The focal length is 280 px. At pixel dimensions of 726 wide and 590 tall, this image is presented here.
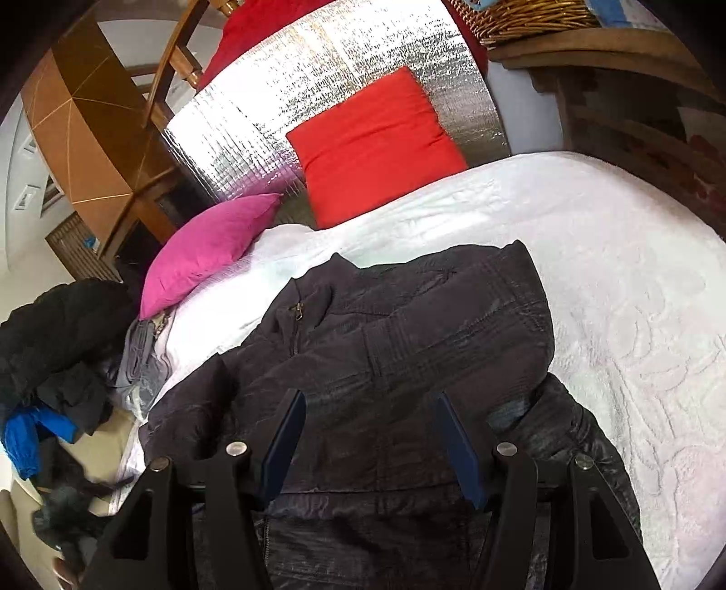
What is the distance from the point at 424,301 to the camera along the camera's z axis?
0.796 feet

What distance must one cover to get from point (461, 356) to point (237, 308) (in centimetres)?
45.5

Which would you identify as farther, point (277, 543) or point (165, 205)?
point (165, 205)

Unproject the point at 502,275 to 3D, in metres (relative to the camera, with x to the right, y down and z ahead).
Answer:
(0.109, -0.035, 0.205)

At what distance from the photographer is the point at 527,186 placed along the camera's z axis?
36.0 cm

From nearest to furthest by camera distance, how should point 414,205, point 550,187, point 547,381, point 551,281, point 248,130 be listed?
1. point 547,381
2. point 551,281
3. point 550,187
4. point 414,205
5. point 248,130

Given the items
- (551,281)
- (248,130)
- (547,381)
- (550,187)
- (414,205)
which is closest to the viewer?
(547,381)

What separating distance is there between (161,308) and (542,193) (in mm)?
831

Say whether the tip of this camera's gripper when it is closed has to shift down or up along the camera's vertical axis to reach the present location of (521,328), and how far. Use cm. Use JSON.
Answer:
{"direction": "up", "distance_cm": 3.0}

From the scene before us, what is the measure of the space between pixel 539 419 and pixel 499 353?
5.6 cm

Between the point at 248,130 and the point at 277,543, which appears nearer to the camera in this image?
the point at 277,543

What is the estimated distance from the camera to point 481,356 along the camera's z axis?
0.182 m

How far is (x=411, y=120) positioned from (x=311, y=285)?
485 mm

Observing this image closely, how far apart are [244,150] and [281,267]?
0.540 metres

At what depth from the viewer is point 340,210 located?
23.96 inches

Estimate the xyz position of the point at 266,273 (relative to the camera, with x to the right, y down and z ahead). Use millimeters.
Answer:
(-193, -85, 505)

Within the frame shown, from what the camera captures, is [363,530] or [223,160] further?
[223,160]

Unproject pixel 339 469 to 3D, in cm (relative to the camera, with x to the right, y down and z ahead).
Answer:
(-2.0, 10.7, 17.7)

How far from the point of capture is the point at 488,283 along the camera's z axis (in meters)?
0.210

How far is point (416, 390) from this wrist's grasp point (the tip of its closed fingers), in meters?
0.079

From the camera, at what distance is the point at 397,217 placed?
45.9cm

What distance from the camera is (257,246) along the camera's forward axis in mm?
556

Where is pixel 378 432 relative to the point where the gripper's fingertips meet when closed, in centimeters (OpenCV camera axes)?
(0.7, 4.4, 5.7)

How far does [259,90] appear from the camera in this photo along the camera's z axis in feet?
1.869

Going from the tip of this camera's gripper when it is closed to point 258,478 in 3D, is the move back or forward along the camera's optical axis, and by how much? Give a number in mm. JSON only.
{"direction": "back", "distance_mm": 62}

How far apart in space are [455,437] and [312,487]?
139 mm

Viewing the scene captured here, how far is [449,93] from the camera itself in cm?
56.4
